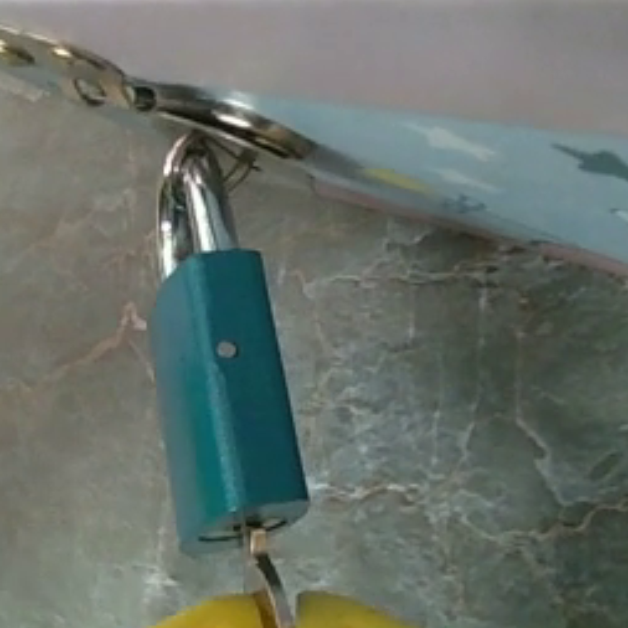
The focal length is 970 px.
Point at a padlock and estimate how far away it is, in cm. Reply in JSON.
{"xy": [234, 460], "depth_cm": 8.5}
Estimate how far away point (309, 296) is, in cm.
15.1
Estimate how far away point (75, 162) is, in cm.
23.1
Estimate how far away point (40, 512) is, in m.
0.20
